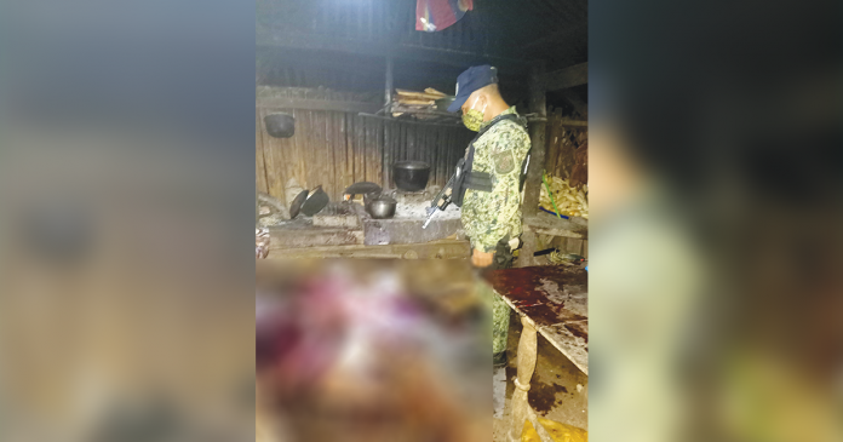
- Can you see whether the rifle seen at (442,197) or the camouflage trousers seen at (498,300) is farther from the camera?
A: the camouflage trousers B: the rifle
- B
